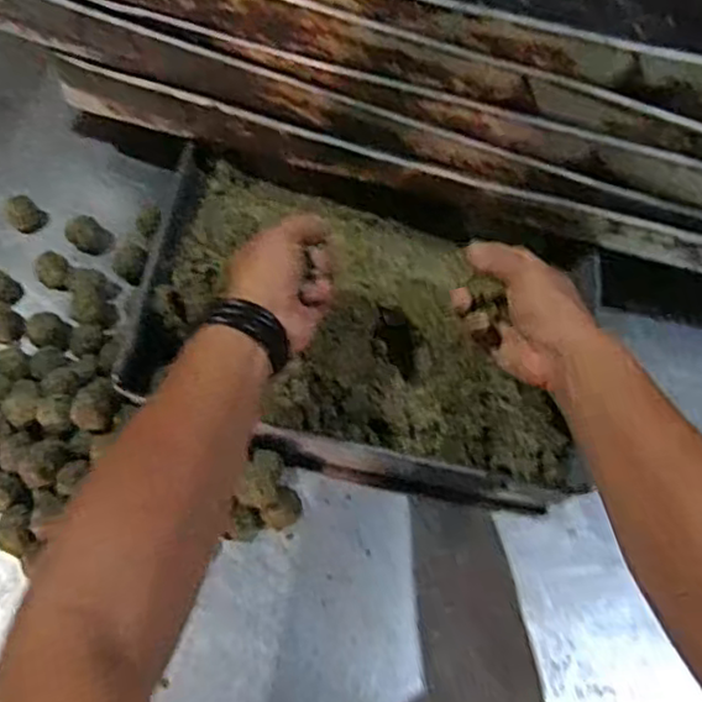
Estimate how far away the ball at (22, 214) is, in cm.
69.9
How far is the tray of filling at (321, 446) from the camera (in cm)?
61.7
